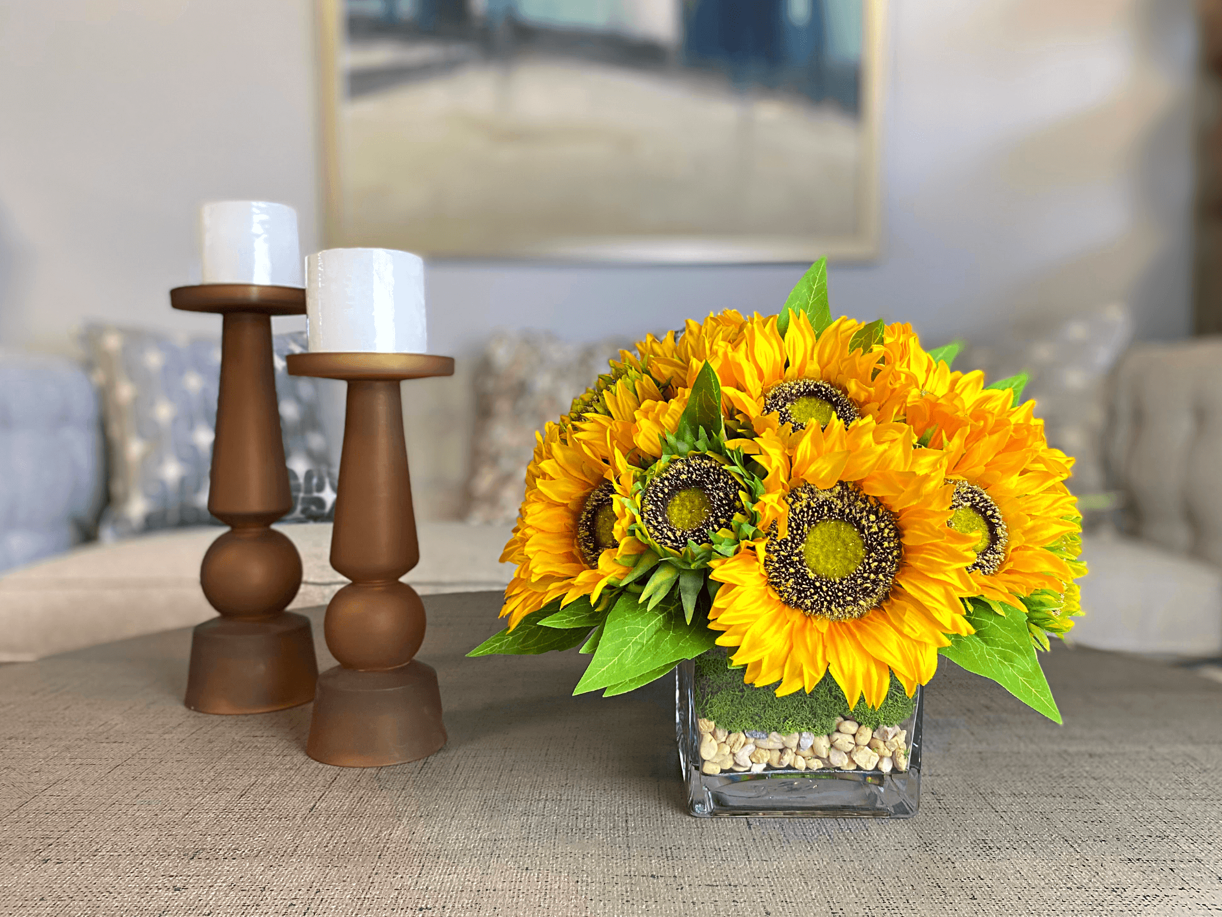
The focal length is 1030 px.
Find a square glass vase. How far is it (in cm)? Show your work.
Pixel: (790, 777)
Opposite edges: (679, 752), (919, 786)
Span in pixels = √((919 - 679)² + (786 - 752)²) = 242 px
Real span ≈ 13.6 cm
Distance = focal length × real span / span in pixels = 1030 × 13.6 / 242 = 57.9 cm
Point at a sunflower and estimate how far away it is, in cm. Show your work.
Pixel: (845, 563)
Opposite edges: (811, 688), (881, 427)
Span in pixels = √((881 - 811)² + (688 - 427)²) = 270 px
Real span ≈ 13.9 cm
Distance = focal length × real span / span in pixels = 1030 × 13.9 / 270 = 53.0 cm
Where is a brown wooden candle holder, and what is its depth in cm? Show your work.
Pixel: (247, 504)
Opposite edges: (243, 284), (255, 709)
Span in pixels = √((255 - 243)² + (709 - 284)²) = 425 px
Real span ≈ 31.7 cm
Distance = focal length × real span / span in pixels = 1030 × 31.7 / 425 = 76.8 cm
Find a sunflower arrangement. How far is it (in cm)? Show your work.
Pixel: (798, 515)
Opposite edges: (520, 515), (1077, 520)
Span in pixels = √((1077 - 520)² + (520 - 515)²) = 557 px
Real span ≈ 30.1 cm
Distance = focal length × real span / span in pixels = 1030 × 30.1 / 557 = 55.7 cm
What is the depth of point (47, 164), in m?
2.423
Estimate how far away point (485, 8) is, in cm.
243.4
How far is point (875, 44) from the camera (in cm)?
241.3
